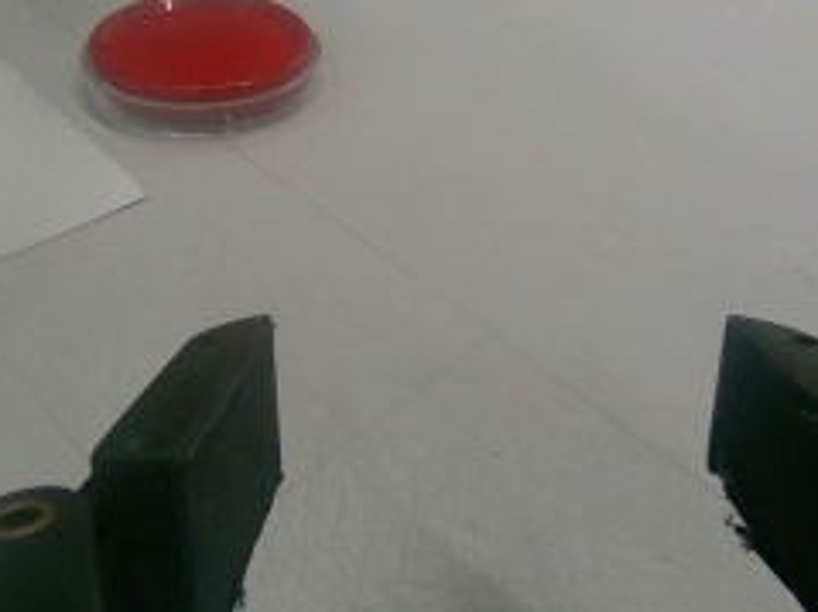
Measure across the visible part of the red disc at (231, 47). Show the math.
Actual size ≈ 7.6 cm
Edge pixels: (87, 47), (316, 47)
Size in the image = 316 − 87 = 229 px
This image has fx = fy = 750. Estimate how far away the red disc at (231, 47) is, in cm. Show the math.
Depth = focal length × actual size / size in the image = 750 × 7.6 / 229 = 24.9 cm
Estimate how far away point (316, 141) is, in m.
0.24
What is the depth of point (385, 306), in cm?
19.3
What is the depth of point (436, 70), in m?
0.28
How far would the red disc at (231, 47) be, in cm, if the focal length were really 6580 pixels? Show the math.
Depth = focal length × actual size / size in the image = 6580 × 7.6 / 229 = 218.4 cm
